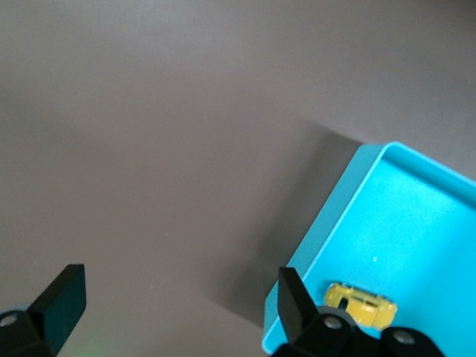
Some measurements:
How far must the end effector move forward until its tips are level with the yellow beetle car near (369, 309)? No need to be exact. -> 29 cm.
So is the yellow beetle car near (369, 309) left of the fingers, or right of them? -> Right.
